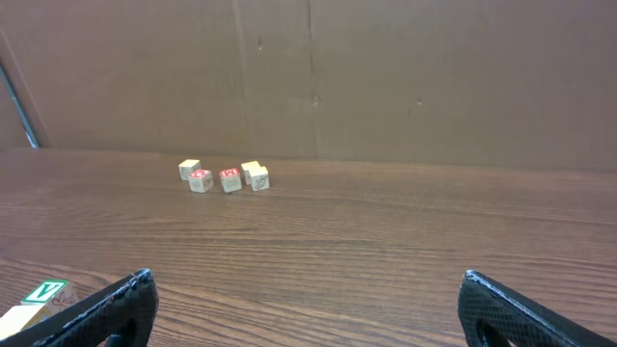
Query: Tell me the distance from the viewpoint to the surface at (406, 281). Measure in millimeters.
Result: The estimated depth of the surface at (406, 281) from the camera is 337 mm.
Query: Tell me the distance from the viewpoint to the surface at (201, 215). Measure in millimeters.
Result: The estimated depth of the surface at (201, 215) from the camera is 488 mm.
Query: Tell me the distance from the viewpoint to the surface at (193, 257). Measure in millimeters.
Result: The estimated depth of the surface at (193, 257) from the camera is 397 mm.
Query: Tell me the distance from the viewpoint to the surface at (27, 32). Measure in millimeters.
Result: The estimated depth of the surface at (27, 32) from the camera is 742 mm.
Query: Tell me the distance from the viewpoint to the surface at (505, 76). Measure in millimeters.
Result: The estimated depth of the surface at (505, 76) from the camera is 505 mm.
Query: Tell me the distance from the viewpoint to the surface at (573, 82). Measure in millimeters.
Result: The estimated depth of the surface at (573, 82) from the camera is 483 mm.
